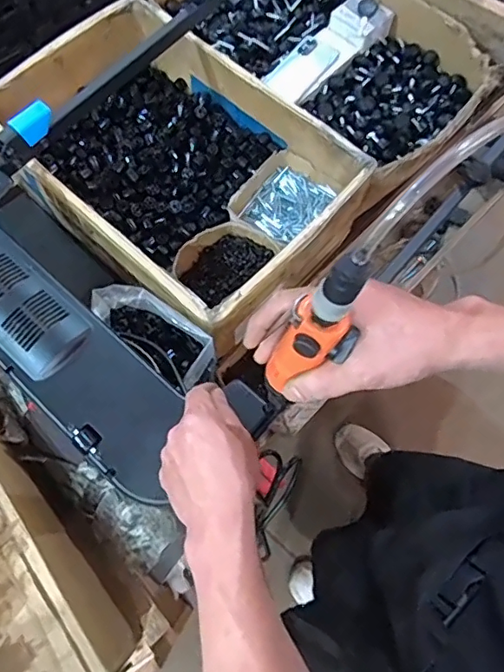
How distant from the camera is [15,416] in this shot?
0.605m

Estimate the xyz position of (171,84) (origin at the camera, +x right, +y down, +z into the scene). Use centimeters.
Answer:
(-14.9, -46.4, 94.5)

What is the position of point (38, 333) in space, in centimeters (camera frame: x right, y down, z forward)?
(-24.5, -0.3, 59.4)

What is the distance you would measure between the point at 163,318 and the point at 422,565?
40.2 cm

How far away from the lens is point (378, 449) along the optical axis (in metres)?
1.447

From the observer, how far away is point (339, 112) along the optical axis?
0.940 metres

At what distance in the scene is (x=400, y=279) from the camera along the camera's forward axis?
3.059 feet

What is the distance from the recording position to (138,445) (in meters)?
0.560

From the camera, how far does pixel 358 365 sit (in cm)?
39.8

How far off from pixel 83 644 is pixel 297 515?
0.999 metres

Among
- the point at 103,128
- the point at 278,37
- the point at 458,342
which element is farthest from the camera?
the point at 278,37

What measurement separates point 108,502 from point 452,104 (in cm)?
85.3

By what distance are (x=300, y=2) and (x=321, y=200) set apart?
47.5 cm

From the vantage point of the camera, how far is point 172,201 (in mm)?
864

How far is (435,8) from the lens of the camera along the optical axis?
941mm

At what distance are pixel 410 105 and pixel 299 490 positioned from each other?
3.129ft

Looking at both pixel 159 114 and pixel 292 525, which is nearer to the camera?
pixel 159 114

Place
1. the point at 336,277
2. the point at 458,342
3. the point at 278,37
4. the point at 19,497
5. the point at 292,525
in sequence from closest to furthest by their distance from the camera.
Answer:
1. the point at 336,277
2. the point at 458,342
3. the point at 19,497
4. the point at 278,37
5. the point at 292,525

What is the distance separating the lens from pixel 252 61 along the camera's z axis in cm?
101.6

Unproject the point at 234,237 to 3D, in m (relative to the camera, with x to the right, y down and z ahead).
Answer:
(-0.029, -0.159, 0.842)

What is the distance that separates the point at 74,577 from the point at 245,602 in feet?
0.778

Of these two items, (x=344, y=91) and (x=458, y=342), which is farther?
(x=344, y=91)
